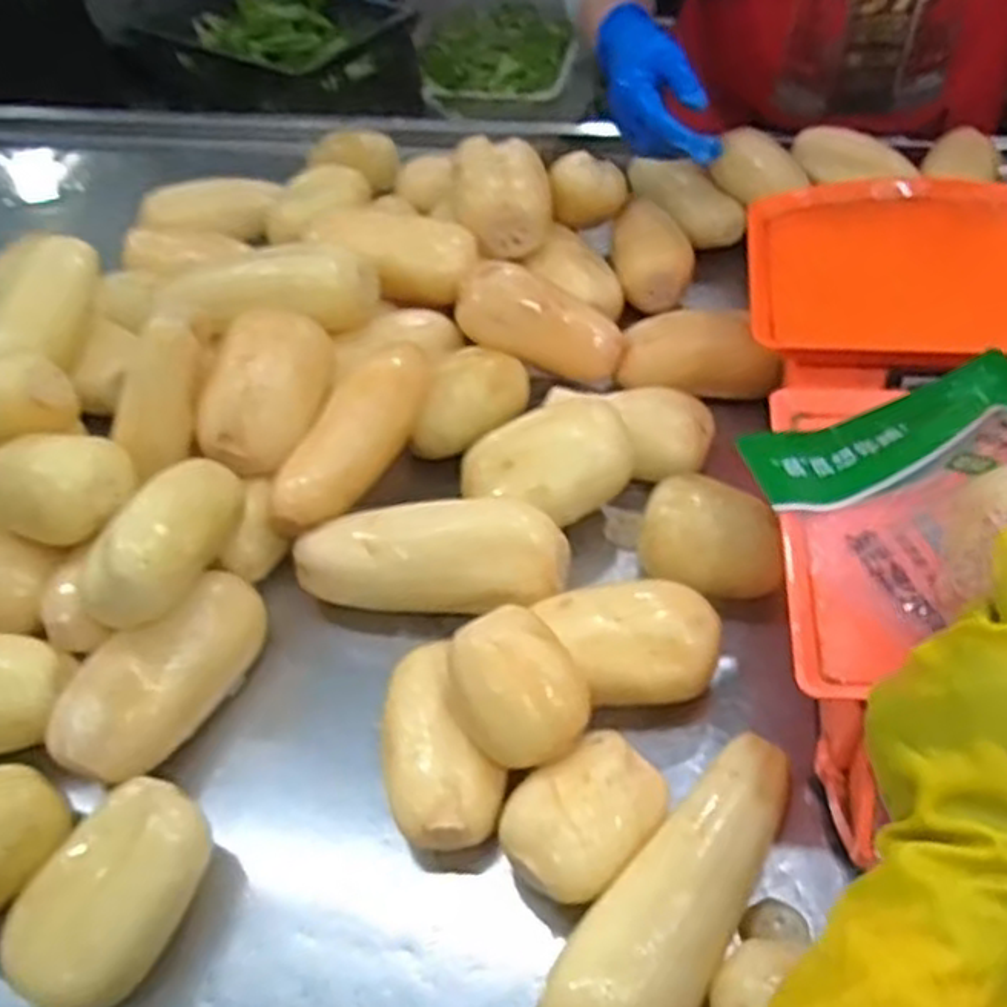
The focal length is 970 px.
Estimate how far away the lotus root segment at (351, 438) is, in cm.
71.6
